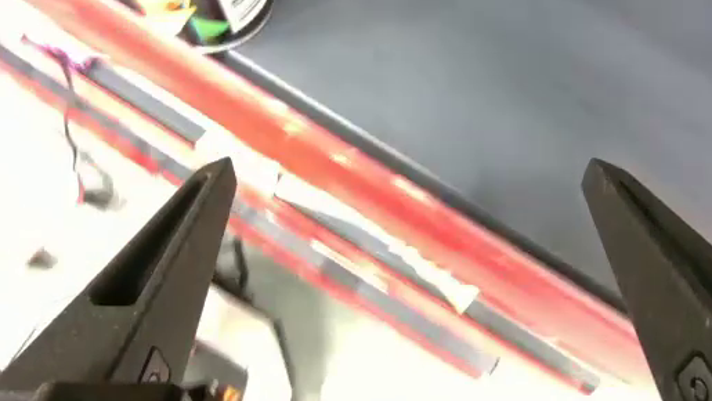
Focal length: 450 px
Next: pixel (658, 277) or pixel (414, 143), which is closer to the camera?
pixel (658, 277)

How far are pixel (573, 266) and pixel (303, 172) from each other? Use centimeters. A rough figure will do. Number only.
14

depth of pixel (573, 266)
Use centimeters. A rough figure will do. Number only.
22

Please give distance of pixel (465, 250) from pixel (414, 143). Use centimeters. A rough figure will do. Number only.
6

